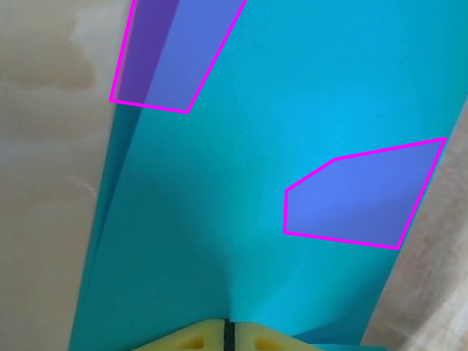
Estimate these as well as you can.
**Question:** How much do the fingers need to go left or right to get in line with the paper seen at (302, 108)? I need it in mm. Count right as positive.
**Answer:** 14

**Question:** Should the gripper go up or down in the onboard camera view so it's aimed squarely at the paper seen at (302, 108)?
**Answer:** up

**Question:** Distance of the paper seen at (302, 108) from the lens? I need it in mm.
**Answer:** 89

